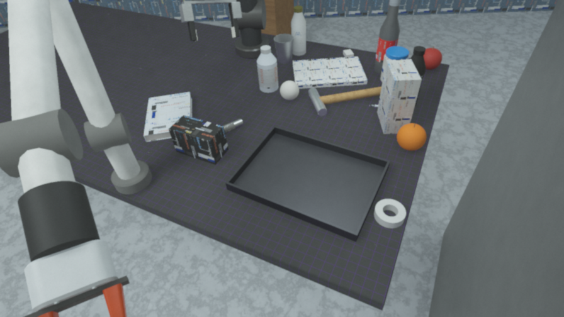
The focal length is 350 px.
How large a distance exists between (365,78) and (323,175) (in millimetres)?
432

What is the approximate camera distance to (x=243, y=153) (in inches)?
35.54

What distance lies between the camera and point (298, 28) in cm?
119.1

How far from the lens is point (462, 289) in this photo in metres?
1.021

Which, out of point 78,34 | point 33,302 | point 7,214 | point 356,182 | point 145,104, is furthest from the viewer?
point 7,214

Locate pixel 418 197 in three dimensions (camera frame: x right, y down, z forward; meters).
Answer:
(0.746, 0.215, 1.896)

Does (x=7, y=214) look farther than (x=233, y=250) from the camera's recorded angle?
Yes

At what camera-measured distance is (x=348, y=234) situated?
695mm

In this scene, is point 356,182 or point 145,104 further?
point 145,104

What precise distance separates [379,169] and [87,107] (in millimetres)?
653

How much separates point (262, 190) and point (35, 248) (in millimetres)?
499

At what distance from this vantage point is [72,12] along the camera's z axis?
636 mm

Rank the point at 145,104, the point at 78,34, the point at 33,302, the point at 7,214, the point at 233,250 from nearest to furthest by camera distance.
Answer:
the point at 33,302 → the point at 78,34 → the point at 145,104 → the point at 233,250 → the point at 7,214

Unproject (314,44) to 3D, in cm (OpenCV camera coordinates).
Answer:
(12.3, -43.1, 131.4)

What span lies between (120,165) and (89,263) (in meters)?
0.457

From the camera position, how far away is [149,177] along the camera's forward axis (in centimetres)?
83.7

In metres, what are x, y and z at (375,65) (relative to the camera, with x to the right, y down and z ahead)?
(0.309, -0.309, 1.147)

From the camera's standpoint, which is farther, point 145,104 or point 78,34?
point 145,104

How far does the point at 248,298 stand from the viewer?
1543 mm

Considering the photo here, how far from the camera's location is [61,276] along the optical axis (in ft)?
1.141

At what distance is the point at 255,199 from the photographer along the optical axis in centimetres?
78.4

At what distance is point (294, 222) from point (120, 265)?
1312 mm

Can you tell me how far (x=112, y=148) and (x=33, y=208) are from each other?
1.312ft
